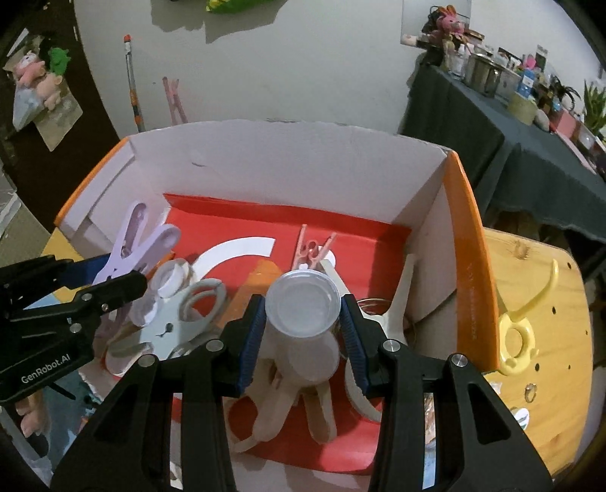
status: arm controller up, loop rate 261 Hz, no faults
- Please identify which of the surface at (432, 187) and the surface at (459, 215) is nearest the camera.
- the surface at (459, 215)
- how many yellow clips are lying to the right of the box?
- just one
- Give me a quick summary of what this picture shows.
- A black gripper is reaching into an open box with a red bottom that holds plastic clips and round white-lidded items, with a cluttered, cloth-covered table in the background.
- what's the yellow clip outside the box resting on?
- a wooden surface
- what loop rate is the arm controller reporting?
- The arm controller is reporting a loop rate of 261 Hz.
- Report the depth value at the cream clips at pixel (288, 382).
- 113 mm
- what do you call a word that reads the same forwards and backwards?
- It's called a palindrome.
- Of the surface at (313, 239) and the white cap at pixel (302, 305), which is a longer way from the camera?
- the surface at (313, 239)
